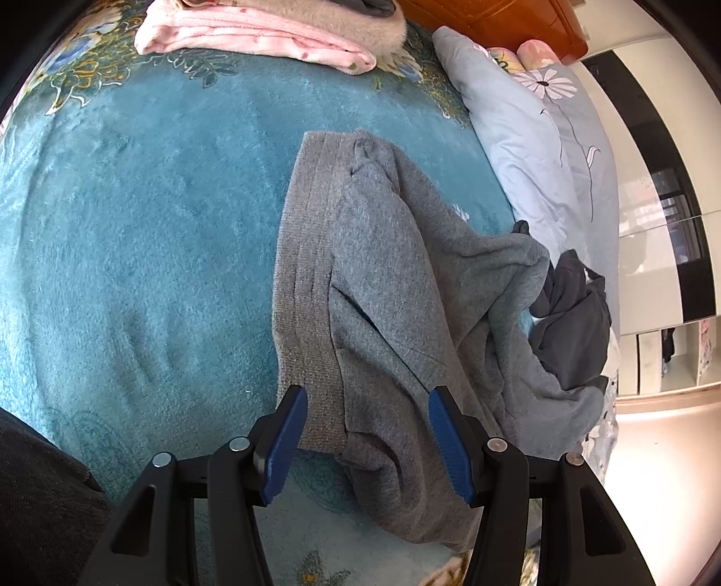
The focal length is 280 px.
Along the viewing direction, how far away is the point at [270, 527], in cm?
16.1 centimeters.

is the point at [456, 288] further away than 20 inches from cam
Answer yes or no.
No

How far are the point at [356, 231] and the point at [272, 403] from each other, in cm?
Around 13.4 centimeters.

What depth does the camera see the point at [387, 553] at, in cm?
Approximately 20.6 centimeters.

